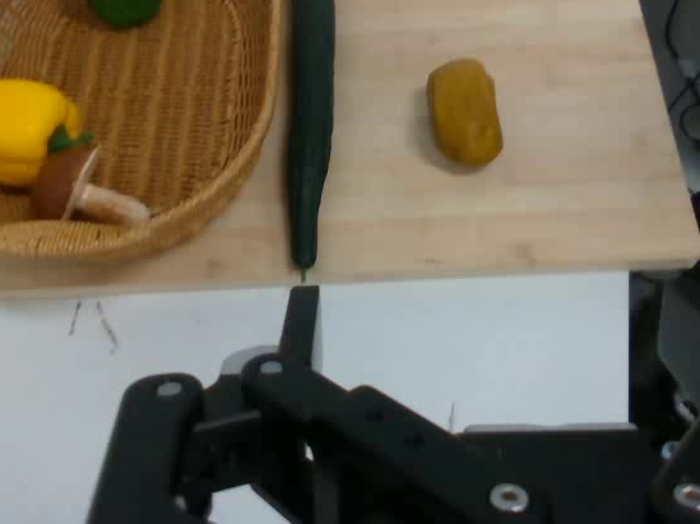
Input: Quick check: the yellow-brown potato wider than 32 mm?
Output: yes
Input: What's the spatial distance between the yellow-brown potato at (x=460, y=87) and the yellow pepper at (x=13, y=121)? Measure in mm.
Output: about 337 mm
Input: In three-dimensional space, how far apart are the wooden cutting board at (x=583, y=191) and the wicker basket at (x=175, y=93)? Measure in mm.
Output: about 351 mm
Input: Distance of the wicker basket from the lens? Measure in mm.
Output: about 666 mm
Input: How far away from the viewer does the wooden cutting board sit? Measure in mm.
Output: about 617 mm
